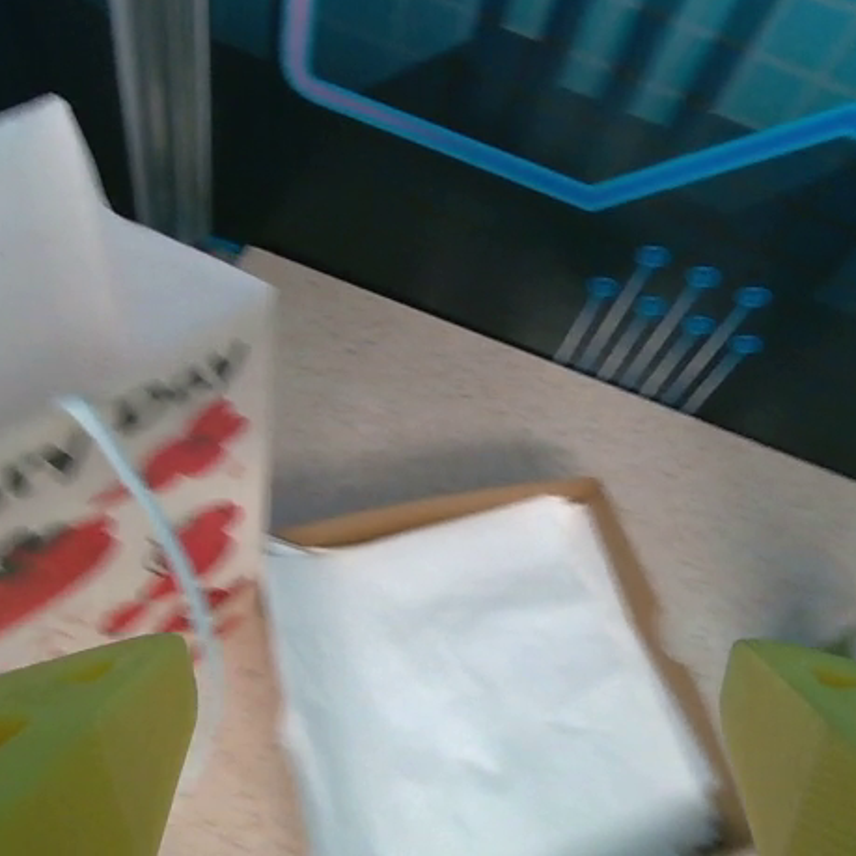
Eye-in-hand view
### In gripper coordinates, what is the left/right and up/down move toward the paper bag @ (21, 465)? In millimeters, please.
107 millimeters to the left / 20 millimeters down.

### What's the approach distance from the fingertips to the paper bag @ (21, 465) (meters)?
About 0.082 meters.

